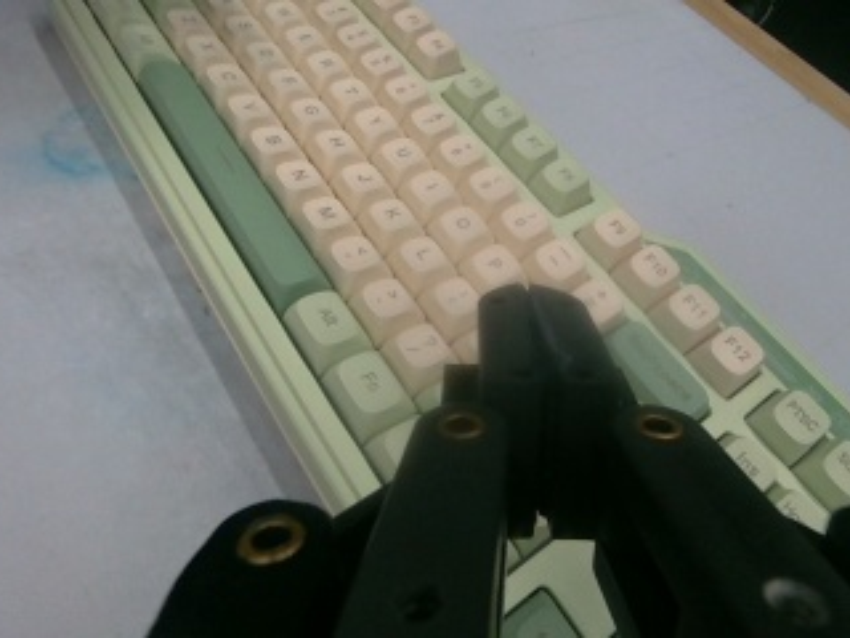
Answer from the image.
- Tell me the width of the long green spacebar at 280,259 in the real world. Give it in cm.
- ~1.8 cm
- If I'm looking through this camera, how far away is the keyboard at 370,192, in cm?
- ~19.5 cm
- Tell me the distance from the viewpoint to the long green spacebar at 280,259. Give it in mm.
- ~173 mm
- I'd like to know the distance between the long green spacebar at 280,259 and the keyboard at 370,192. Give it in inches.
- ~1.6 in
